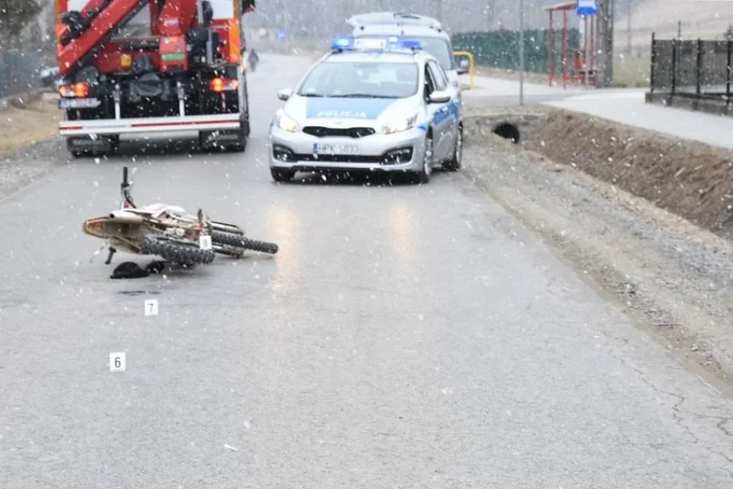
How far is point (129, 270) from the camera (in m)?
11.035
